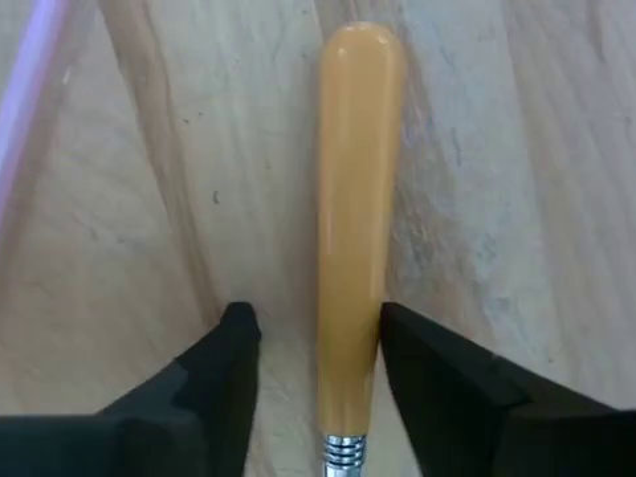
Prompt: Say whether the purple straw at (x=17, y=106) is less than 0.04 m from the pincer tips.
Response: No.

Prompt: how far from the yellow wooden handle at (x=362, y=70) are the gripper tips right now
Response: 5.9 cm.

